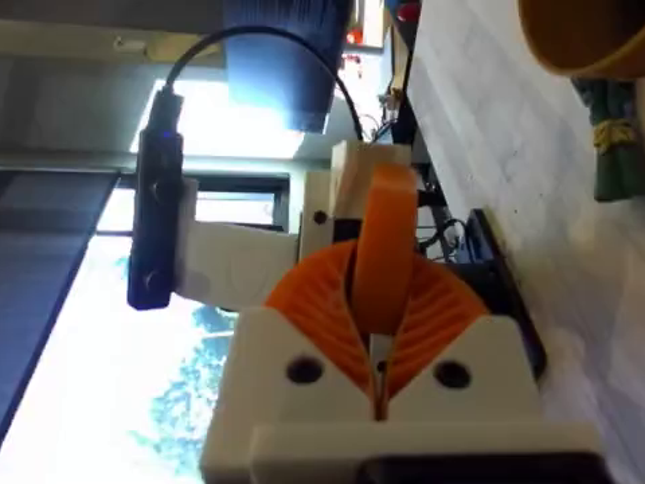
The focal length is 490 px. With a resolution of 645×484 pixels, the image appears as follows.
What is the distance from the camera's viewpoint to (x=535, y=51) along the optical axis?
0.203 meters

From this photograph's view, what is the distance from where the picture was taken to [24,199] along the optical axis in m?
3.544

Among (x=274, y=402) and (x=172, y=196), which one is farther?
(x=172, y=196)

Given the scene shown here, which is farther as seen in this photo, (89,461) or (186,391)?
(186,391)

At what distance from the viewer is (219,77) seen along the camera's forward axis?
134.83 inches

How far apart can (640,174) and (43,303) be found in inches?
128.58

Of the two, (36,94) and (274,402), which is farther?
(36,94)

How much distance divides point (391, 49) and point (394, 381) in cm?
158.8

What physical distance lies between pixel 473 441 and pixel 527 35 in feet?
0.620

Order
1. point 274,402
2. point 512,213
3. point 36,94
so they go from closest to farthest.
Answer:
point 274,402
point 512,213
point 36,94

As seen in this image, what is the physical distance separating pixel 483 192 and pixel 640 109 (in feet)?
0.839

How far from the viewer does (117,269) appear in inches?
131.44

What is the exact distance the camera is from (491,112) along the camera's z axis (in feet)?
1.645

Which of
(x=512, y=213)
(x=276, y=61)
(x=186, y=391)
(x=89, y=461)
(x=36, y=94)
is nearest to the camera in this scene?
(x=512, y=213)

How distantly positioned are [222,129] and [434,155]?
3.320 m

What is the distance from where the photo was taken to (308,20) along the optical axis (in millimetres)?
1673

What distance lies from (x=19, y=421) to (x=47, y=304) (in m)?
0.644

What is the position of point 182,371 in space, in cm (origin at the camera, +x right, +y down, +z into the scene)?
(-81.7, 76.0, 297.0)

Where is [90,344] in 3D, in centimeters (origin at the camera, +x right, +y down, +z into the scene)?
(-133.5, 59.5, 297.5)

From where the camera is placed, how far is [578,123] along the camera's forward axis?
0.338 metres

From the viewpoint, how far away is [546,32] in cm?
20.8

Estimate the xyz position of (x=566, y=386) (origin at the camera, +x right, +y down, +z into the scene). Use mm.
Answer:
(180, 107, 351)

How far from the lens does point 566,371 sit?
35.1 centimetres
